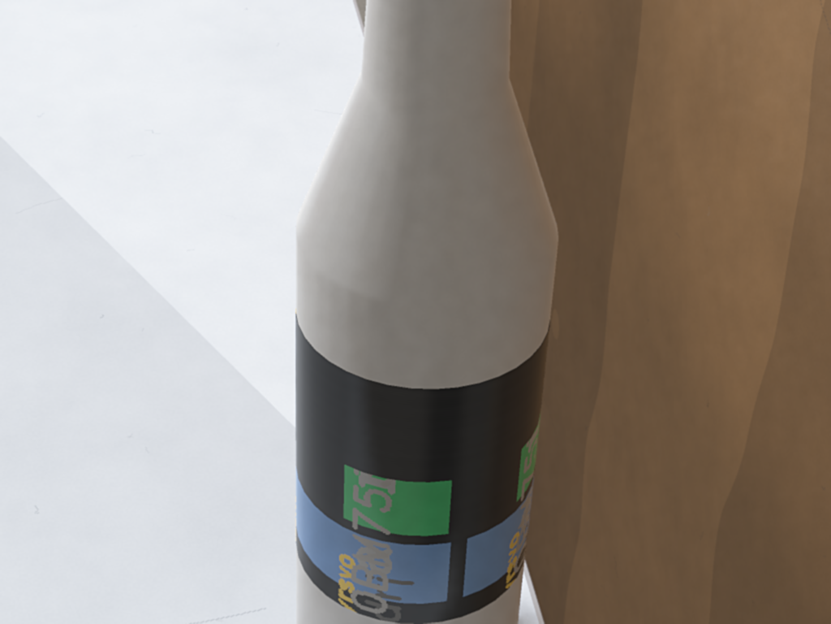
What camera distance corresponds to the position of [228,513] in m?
0.530

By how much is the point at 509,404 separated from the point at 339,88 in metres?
0.348

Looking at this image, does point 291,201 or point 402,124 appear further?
point 291,201

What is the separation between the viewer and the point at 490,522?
0.431 metres

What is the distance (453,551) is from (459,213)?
0.093 meters

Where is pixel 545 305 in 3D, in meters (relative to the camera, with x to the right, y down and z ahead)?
(0.030, -0.002, 0.406)

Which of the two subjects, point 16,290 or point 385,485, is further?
point 16,290

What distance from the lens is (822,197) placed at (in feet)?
2.045

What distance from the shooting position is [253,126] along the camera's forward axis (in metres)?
0.709

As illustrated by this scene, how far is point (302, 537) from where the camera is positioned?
45.1cm

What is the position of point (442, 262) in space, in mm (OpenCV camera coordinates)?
(6, -11, 381)

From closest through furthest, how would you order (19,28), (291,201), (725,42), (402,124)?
(402,124) → (291,201) → (725,42) → (19,28)

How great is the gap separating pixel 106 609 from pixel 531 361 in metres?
0.159

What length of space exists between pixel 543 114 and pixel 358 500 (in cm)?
63.0

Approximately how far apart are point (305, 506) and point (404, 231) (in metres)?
0.093

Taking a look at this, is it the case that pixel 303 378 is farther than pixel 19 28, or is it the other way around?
pixel 19 28

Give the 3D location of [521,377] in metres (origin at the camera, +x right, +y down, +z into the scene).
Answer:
(0.024, 0.015, 0.409)

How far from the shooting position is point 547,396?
1065 mm

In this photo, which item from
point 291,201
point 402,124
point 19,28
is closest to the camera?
point 402,124

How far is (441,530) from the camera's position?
425 millimetres

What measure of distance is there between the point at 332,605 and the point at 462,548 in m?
0.041

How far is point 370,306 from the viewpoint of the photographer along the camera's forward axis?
0.388 meters

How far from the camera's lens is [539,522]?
1.111 metres
